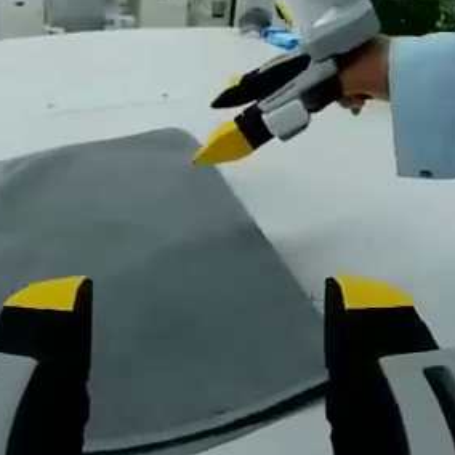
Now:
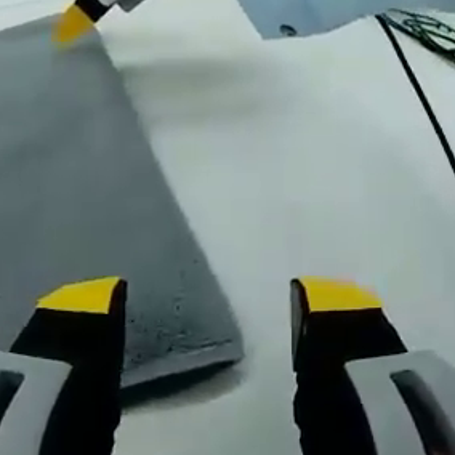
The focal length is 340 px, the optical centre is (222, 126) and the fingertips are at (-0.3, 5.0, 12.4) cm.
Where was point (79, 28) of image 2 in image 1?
[234, 152]
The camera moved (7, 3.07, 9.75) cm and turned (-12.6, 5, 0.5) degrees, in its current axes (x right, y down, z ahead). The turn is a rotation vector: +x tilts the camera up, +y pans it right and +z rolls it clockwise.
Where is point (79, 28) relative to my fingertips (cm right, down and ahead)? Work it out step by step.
Match in image 1: (234, 152)
Lens distortion: too large to triangulate
Depth by eye ≈ 24.3 cm
Right of the camera ≈ -11.3 cm
Down from the camera ≈ -7.8 cm
Offset = (right, down, depth) - fingertips = (-11.3, -7.8, 24.3) - (-0.3, 5.0, 12.4) = (-11.0, -12.8, 11.9) cm
Between the fingers? no
